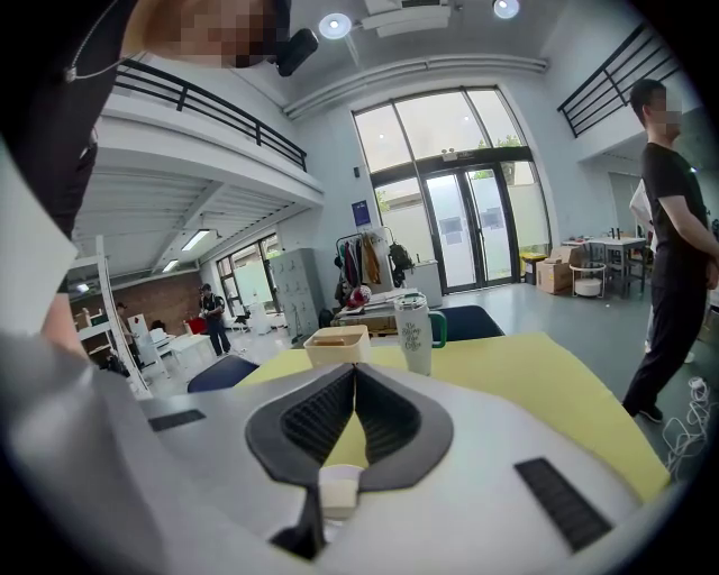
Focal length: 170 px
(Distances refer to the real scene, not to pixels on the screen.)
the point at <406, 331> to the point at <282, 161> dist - 2.84 m
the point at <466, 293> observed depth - 2.95 m
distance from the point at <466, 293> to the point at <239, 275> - 6.21 m
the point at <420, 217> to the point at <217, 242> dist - 5.49 m
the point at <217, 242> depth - 4.13 m
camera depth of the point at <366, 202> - 3.05 m
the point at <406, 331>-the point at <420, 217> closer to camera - The point at <406, 331>
